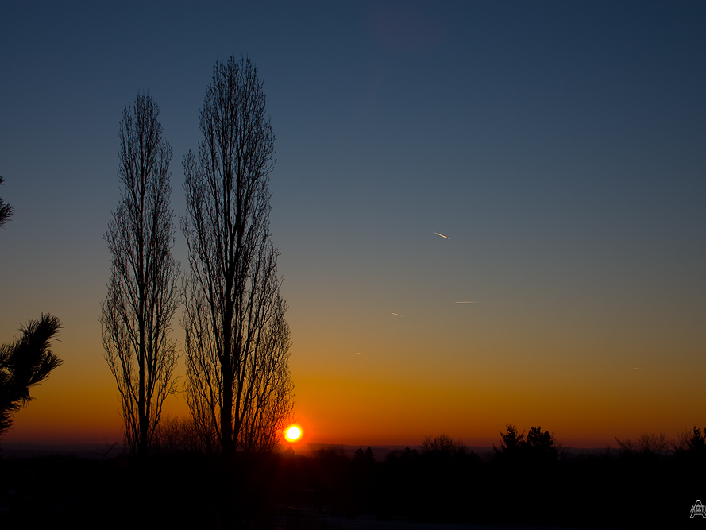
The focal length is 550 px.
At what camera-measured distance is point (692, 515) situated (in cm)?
3760

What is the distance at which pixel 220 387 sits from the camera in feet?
42.2

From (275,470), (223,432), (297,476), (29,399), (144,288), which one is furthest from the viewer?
(297,476)

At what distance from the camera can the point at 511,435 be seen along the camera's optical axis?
49504mm

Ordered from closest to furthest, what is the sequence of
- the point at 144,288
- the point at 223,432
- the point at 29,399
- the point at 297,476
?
the point at 29,399 < the point at 223,432 < the point at 144,288 < the point at 297,476

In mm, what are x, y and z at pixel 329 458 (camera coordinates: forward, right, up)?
(58424, -2553, -20593)

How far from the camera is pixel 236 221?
13.5 meters

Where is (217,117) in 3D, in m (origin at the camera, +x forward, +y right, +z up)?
(14.09, -3.52, 3.80)

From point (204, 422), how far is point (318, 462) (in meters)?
48.3

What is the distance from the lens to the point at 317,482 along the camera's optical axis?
55.5 meters

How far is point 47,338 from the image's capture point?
15.0ft

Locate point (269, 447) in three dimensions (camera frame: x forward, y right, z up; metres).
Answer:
(13.94, -2.13, -4.66)

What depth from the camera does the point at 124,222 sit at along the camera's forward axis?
16314 mm

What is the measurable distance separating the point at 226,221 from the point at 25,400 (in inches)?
366

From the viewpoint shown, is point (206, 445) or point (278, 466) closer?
point (206, 445)

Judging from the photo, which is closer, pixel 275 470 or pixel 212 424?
pixel 212 424

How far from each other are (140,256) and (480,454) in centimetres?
4506

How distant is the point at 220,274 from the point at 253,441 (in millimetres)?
4169

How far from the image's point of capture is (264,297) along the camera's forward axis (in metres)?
13.5

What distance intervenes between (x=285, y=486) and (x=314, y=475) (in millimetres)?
15035

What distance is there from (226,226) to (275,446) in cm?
594

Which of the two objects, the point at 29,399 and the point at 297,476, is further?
the point at 297,476

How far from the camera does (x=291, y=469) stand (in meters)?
49.0
